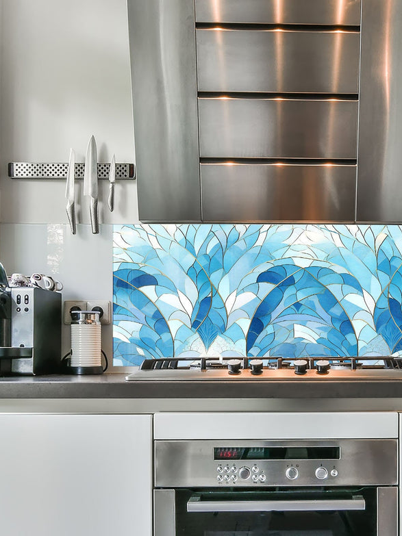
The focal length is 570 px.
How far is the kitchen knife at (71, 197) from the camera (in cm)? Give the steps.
Opposite edges: (71, 149), (73, 234)
Actual size across the line of sight: about 30.3 cm
Apparent size = sqrt((73 - 71)^2 + (234 - 149)^2) = 85 px
Distance = focal length * actual size / apparent size = 570 * 30.3 / 85 = 203.2 cm
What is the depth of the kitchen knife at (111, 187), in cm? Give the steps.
Opposite edges: (113, 155), (110, 212)
Actual size across the line of sight: about 20.2 cm
Apparent size = sqrt((113 - 110)^2 + (212 - 155)^2) = 57 px
Distance = focal length * actual size / apparent size = 570 * 20.2 / 57 = 202.0 cm
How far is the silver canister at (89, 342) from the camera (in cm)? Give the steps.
Opposite edges: (87, 310), (86, 374)
Actual size across the line of sight: about 21.1 cm
Apparent size = sqrt((87 - 86)^2 + (374 - 310)^2) = 64 px
Distance = focal length * actual size / apparent size = 570 * 21.1 / 64 = 187.9 cm
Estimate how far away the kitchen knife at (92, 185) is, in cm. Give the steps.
Opposite edges: (91, 136), (93, 234)
Actual size across the line of sight: about 34.8 cm
Apparent size = sqrt((93 - 91)^2 + (234 - 136)^2) = 98 px
Distance = focal length * actual size / apparent size = 570 * 34.8 / 98 = 202.4 cm
